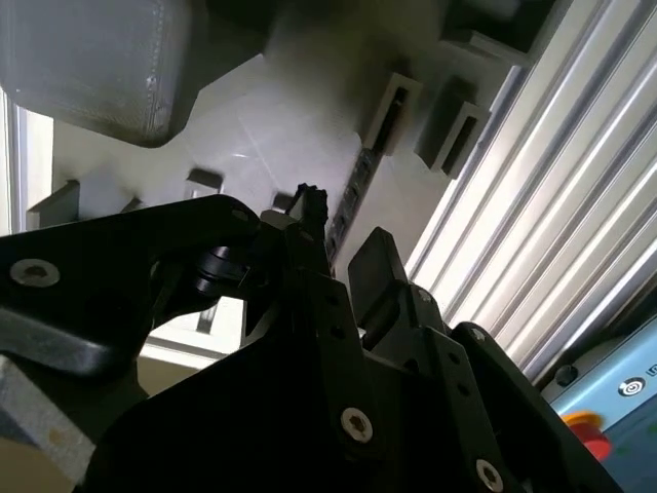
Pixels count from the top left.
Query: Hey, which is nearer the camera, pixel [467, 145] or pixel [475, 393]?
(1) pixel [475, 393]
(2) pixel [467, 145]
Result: 1
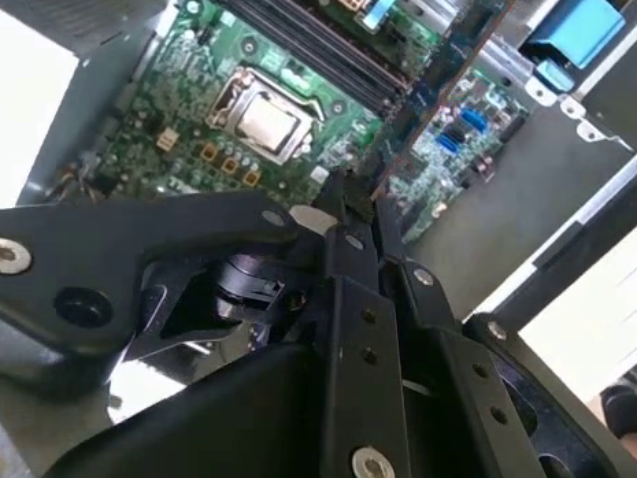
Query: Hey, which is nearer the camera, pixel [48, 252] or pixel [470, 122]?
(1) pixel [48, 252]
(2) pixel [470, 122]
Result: 1
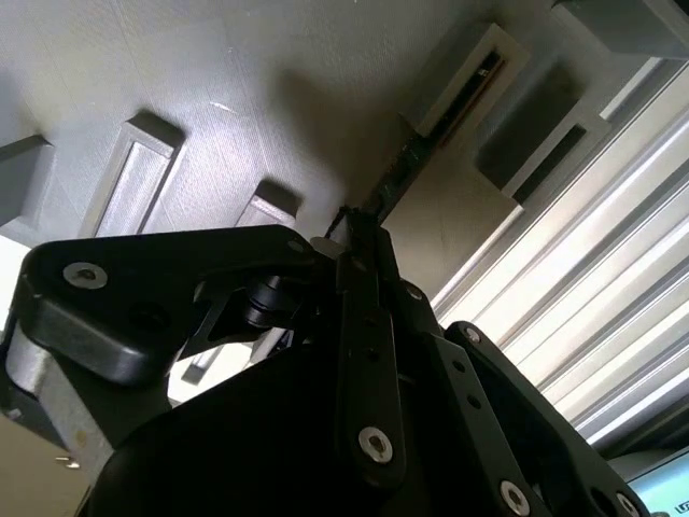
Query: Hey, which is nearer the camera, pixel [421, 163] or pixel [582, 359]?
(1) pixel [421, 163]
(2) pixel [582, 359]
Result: 1
